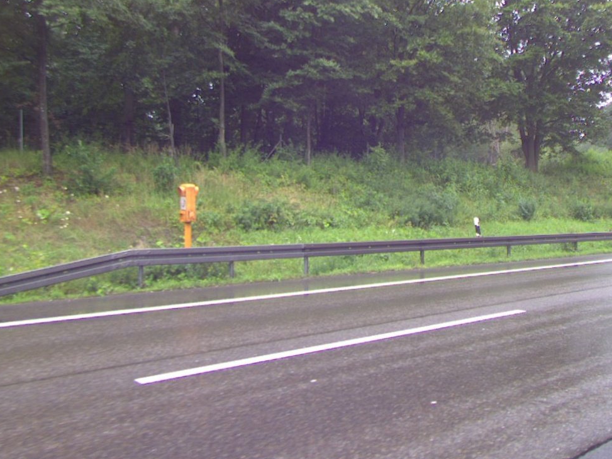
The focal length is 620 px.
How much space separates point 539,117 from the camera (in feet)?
120

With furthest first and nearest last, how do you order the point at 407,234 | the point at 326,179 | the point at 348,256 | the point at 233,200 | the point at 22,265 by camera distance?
the point at 326,179, the point at 407,234, the point at 233,200, the point at 348,256, the point at 22,265

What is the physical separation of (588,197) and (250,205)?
2083cm

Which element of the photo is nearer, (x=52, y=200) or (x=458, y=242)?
(x=52, y=200)

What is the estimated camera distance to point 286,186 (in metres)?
20.6

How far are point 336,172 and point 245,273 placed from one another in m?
10.3

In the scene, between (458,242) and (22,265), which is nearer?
(22,265)

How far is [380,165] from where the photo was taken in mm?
24194

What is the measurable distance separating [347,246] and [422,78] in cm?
1704

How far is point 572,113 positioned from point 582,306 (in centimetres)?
3085

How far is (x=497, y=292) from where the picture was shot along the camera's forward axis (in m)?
11.0

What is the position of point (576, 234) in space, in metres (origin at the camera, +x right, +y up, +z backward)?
(9.38, -0.15, -21.50)

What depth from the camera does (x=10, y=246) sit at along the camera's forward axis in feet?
41.5

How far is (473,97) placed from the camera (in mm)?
31510

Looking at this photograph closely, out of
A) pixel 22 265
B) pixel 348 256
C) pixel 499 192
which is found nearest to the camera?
pixel 22 265

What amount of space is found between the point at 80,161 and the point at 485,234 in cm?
1308

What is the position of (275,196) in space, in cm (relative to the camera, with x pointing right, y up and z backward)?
(-87, 91, -1774)

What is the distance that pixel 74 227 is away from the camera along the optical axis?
1410 centimetres

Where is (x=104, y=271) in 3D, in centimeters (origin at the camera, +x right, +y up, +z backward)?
(-377, -76, -1183)

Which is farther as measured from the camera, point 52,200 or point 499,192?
point 499,192

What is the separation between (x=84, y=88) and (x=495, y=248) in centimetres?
1363

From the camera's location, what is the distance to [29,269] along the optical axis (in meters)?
10.7

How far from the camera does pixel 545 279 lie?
1318 cm
